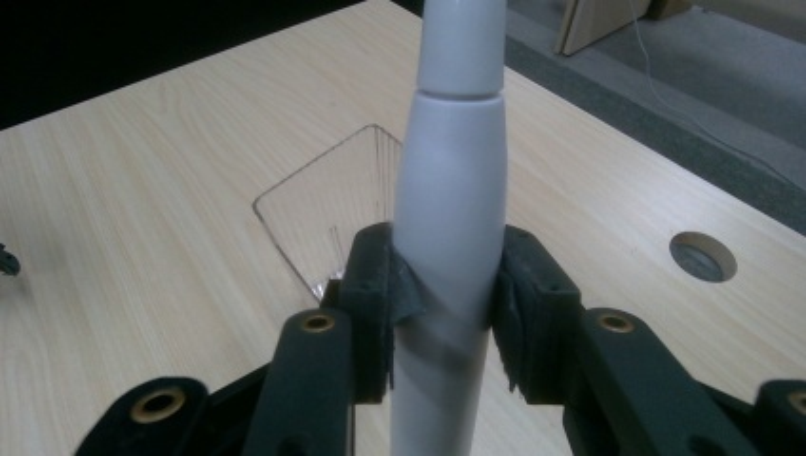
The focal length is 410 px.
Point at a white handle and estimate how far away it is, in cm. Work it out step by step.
Location: (449, 219)
Endpoints: (394, 225), (504, 230)
Span in pixels = sqrt((504 - 394)^2 + (230 - 225)^2) = 110 px
Physical span: about 2.3 cm
Distance = focal length * physical span / span in pixels = 410 * 2.3 / 110 = 8.6 cm
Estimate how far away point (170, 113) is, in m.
0.45
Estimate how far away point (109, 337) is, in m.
0.29
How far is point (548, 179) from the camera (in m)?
0.38
